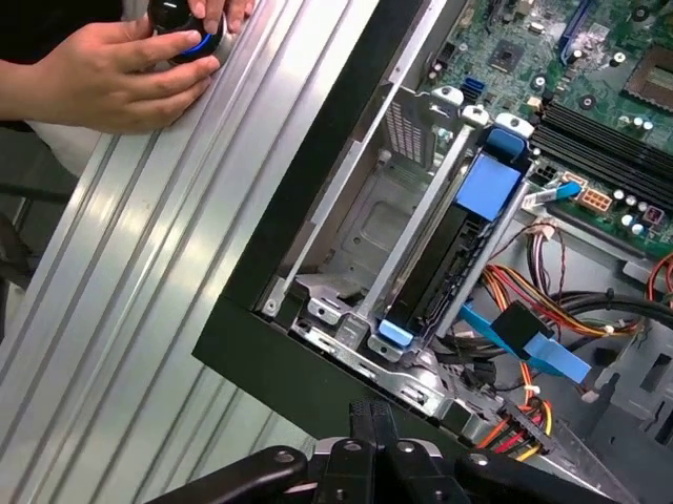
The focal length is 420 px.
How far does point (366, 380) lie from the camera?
0.640ft

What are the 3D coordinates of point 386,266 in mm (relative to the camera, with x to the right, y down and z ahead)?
(25, 5, 210)

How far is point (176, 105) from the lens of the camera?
386mm

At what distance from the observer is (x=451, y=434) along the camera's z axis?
18.6cm

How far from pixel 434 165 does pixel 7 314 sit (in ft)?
1.943

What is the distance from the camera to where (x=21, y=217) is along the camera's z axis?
1.403 metres

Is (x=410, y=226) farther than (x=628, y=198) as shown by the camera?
No

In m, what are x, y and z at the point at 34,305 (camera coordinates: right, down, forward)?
(-0.319, 0.051, 0.434)

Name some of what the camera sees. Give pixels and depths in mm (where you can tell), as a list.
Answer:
- disk [452,253]: 204 mm
- blue flat cable [526,340]

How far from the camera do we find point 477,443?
0.185 m

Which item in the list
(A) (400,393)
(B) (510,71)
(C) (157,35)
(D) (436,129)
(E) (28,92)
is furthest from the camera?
(E) (28,92)

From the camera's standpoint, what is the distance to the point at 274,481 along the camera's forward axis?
0.099m

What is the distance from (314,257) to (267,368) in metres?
0.130

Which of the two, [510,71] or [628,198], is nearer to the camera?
[628,198]

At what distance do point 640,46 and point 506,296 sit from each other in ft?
0.730

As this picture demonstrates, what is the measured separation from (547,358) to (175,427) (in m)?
0.371

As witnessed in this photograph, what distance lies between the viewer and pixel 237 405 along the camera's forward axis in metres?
0.391

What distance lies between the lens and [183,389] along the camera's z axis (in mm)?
402
